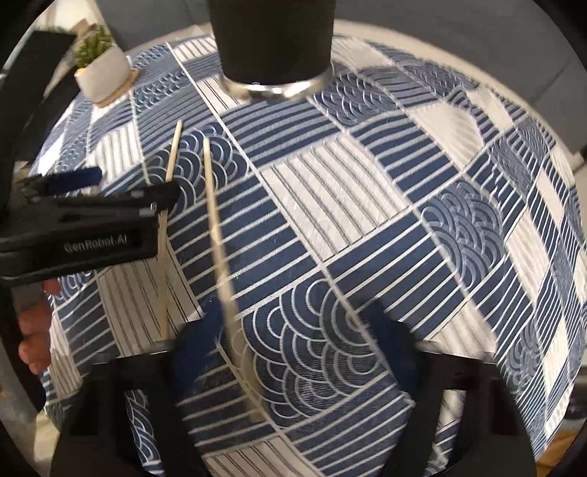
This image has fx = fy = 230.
### What is the Euclidean distance between the spot at pixel x=190, y=130 and the spot at pixel x=248, y=305? Give it in inches.
Approximately 5.8 inches

### What is the Euclidean distance between the spot at pixel x=364, y=294 and the spot at pixel x=136, y=280? Give it in inches.
Approximately 5.7 inches

### What is the Euclidean distance between the spot at pixel x=363, y=310 and the spot at pixel x=193, y=188? Give it in inches.
Approximately 5.3 inches

### Estimate how far from the lens the spot at pixel x=136, y=280 is. Give it in inches.
Approximately 4.9 inches

### Tell me how far into the scene the spot at pixel x=364, y=294 sits, measured from the camera. Give it in inches.
Approximately 4.8 inches

### Guess how far the spot at pixel x=193, y=188 is from the lens. Give it in inches.
Approximately 5.6 inches

